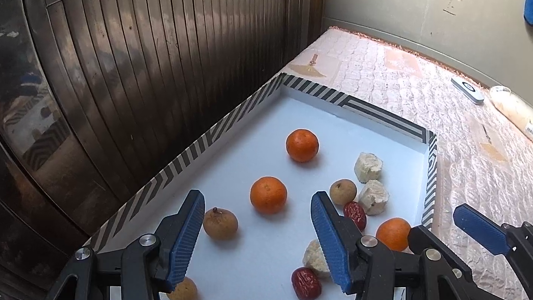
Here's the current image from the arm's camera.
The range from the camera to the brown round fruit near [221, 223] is 166mm.
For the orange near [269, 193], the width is 30mm.
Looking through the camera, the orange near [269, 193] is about 184mm away.
